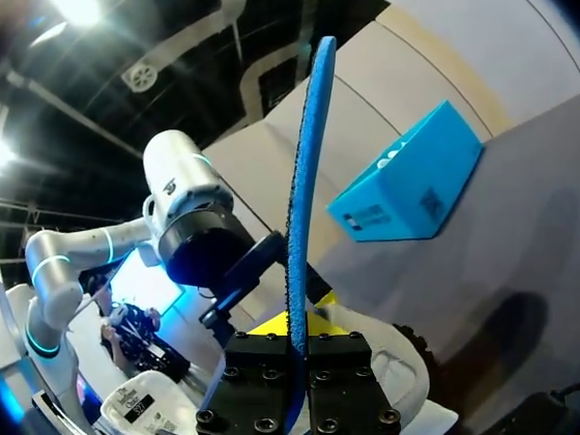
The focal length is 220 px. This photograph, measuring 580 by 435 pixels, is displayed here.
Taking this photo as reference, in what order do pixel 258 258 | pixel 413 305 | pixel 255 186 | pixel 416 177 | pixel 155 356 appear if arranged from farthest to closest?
pixel 255 186 > pixel 155 356 > pixel 416 177 > pixel 413 305 > pixel 258 258

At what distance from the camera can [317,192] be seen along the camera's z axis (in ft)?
6.00

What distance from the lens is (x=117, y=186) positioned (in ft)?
12.43

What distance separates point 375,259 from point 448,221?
183 millimetres

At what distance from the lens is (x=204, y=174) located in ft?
0.80

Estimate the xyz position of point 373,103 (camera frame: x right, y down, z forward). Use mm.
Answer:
(748, -1067, 1705)

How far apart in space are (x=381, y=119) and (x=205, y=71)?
11.866 ft

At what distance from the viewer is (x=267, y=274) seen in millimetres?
1671

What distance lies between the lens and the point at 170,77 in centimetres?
297.8

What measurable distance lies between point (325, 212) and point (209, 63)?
12.591 ft

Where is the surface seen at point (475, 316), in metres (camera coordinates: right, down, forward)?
(0.164, 0.084, 0.124)

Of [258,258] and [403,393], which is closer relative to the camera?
[403,393]

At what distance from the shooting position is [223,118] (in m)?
4.77

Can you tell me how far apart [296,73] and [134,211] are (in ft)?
17.60

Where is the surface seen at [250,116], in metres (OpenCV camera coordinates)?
(-1.036, -2.603, 5.128)

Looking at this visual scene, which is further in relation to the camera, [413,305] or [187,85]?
[187,85]

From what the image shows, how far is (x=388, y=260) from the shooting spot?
0.37 metres

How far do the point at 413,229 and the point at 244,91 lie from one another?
5.26 metres

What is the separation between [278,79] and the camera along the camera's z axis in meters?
4.63

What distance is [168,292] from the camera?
168.4 cm

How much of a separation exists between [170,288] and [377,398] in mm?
2072

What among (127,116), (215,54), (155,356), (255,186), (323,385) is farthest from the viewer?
(215,54)

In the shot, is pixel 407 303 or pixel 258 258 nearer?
pixel 258 258
